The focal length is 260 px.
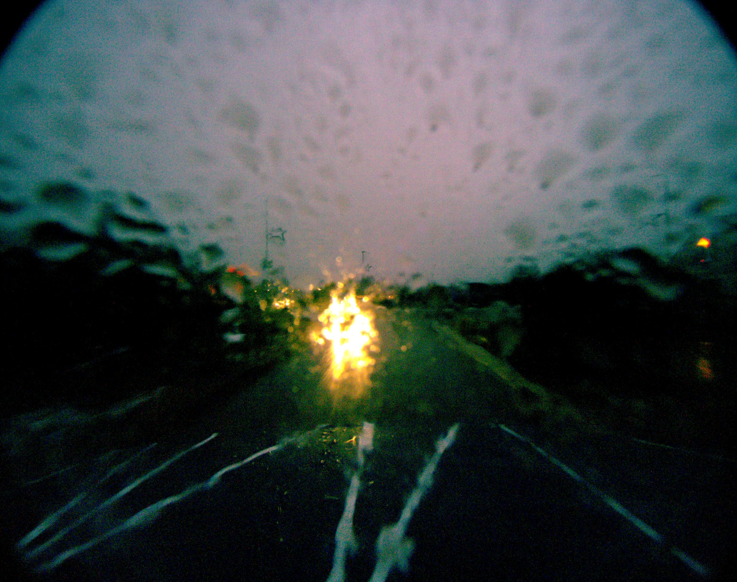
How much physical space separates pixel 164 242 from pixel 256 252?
512cm

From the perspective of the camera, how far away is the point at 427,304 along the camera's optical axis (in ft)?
74.0

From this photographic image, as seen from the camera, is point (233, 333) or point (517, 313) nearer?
point (517, 313)

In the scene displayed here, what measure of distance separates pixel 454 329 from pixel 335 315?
27.8 feet

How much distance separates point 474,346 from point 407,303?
15.8m

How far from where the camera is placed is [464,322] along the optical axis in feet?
29.0

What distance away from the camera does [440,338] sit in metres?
8.96

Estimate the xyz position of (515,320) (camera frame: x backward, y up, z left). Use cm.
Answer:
(-451, -46, -253)

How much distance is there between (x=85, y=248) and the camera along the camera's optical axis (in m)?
12.2

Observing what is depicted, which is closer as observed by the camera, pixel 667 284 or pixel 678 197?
pixel 678 197

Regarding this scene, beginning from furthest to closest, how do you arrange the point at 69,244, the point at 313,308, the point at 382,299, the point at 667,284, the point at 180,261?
1. the point at 313,308
2. the point at 382,299
3. the point at 667,284
4. the point at 180,261
5. the point at 69,244

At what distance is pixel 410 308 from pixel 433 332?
440 inches

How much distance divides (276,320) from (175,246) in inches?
355

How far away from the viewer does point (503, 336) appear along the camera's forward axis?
814 centimetres

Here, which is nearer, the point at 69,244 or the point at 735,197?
the point at 735,197

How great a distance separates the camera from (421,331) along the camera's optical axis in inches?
416

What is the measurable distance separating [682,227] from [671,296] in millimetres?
9433

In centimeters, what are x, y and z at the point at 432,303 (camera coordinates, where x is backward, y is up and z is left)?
(-2227, -86, -539)

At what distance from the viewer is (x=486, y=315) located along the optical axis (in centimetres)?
2077

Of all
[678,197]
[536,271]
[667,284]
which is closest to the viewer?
[536,271]

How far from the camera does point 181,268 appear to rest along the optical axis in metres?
15.4

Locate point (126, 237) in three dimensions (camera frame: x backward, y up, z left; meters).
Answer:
(-12.55, 2.72, 11.81)

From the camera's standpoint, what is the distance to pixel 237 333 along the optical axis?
11351 mm
